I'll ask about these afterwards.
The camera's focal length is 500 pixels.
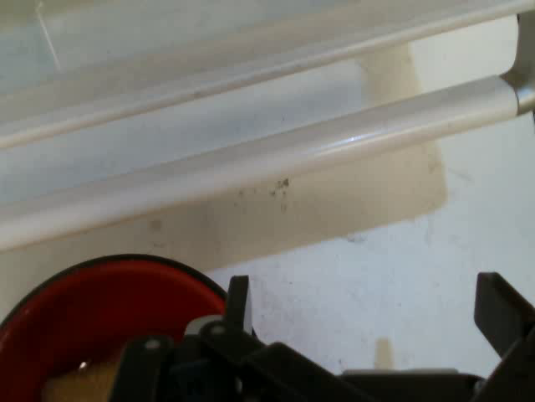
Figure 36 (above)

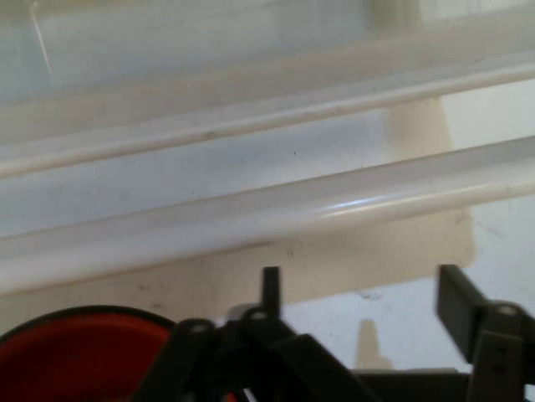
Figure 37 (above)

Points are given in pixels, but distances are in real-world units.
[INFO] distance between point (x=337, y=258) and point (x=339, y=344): 52 mm
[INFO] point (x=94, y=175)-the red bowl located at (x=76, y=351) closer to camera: the red bowl located at (x=76, y=351)
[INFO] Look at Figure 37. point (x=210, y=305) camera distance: 314 mm
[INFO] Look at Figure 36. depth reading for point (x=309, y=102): 366 mm
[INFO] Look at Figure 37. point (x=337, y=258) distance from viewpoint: 316 mm
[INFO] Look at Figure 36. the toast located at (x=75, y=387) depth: 310 mm
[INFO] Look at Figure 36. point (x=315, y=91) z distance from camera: 367 mm
